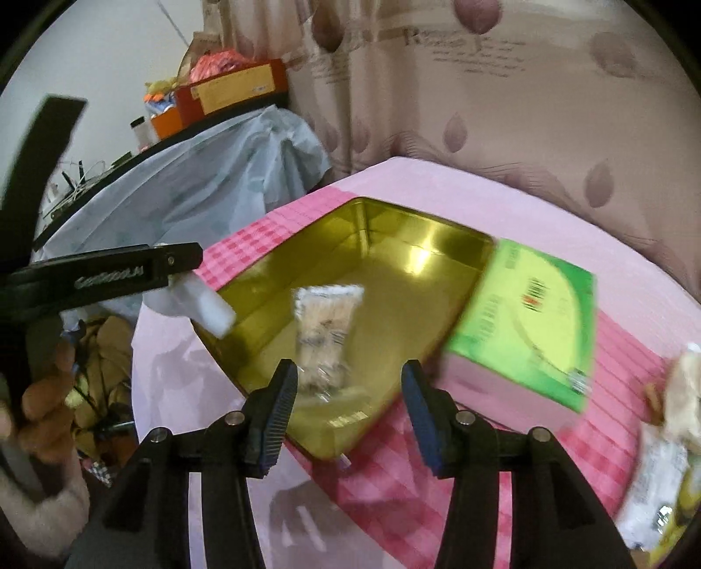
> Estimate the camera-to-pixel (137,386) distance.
21.2 centimetres
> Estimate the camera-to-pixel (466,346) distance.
13.6 centimetres
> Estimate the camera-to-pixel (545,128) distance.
28.0 centimetres
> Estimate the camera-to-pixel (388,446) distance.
15.8 centimetres
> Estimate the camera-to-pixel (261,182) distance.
72.3 centimetres
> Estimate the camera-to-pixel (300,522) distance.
12.4 centimetres
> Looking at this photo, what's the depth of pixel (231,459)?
5.7 centimetres
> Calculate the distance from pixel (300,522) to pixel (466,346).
15.1 centimetres
